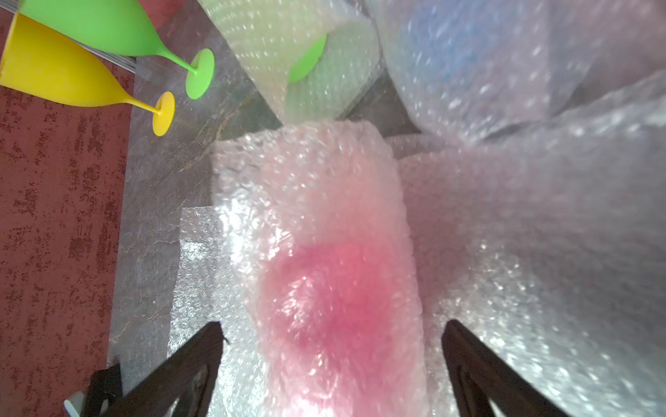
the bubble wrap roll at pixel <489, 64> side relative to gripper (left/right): Right.
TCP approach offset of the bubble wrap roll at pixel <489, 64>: 0.044m.
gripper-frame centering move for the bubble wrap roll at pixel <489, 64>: 0.063m to the right and 0.093m up.
